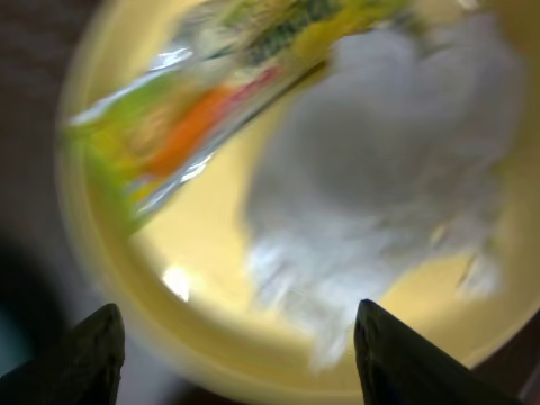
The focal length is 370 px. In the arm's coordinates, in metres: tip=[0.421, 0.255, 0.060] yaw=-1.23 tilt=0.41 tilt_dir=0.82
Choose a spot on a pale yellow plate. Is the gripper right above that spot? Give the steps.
Pale yellow plate: pixel (239, 350)
Going straight down, the gripper lands at: (261, 273)
Offset right in the picture ≈ -0.008 m
Offset up in the picture ≈ -0.031 m
Picture right, in the arm's axes = (cos(yaw), sin(yaw)) = (cos(-1.23), sin(-1.23)) = (0.334, -0.942)
Picture up, in the arm's axes = (-sin(yaw), cos(yaw)) = (0.942, 0.334)
Move = offset right × picture right + offset up × picture up = -0.008 × (0.334, -0.942) + (-0.031) × (0.942, 0.334) = (-0.032, -0.003) m
Target = tip + move = (0.421, 0.255) + (-0.032, -0.003) = (0.389, 0.252) m
Distance to move = √((-0.032)² + (-0.003)²) = 0.032 m
Lined up (within 0.02 m)? 0.032 ≥ 0.02, so no
